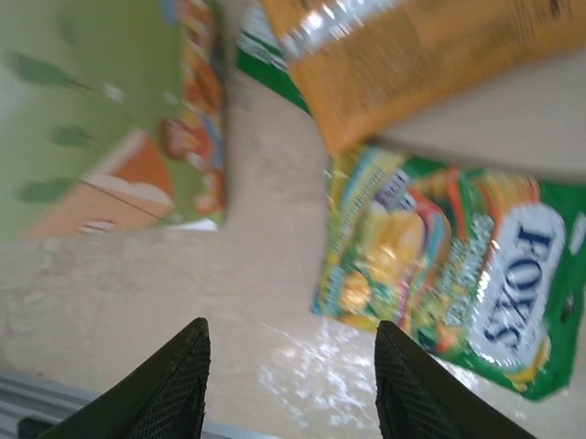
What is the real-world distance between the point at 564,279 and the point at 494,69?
0.131 m

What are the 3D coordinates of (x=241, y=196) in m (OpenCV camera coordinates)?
(-0.044, -0.019, 0.323)

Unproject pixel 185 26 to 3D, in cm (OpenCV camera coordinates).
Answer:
(-7.6, -13.8, 25.9)

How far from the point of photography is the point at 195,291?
351mm

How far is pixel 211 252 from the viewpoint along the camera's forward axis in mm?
341

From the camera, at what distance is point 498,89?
0.233 meters

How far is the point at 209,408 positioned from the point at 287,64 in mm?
320

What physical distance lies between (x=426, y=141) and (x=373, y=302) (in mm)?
119

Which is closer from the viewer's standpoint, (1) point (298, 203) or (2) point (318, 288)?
(2) point (318, 288)

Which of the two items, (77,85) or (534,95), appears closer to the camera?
(77,85)

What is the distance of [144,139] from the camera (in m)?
0.223

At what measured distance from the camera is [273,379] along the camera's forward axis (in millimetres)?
317

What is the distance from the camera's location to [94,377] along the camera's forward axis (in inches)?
16.71

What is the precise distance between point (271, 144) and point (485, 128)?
0.531 ft

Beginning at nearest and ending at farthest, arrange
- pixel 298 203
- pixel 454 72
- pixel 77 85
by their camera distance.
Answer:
1. pixel 77 85
2. pixel 454 72
3. pixel 298 203

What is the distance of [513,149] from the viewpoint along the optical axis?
23.1 cm

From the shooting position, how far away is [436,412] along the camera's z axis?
0.060 meters

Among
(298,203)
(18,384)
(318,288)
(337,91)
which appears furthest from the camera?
(18,384)

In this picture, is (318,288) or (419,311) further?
(318,288)

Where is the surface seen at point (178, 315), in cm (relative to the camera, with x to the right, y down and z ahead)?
(-11.4, 10.0, 36.2)

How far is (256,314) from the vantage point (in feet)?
1.056

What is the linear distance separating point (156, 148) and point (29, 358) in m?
0.433

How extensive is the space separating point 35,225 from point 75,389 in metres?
0.357
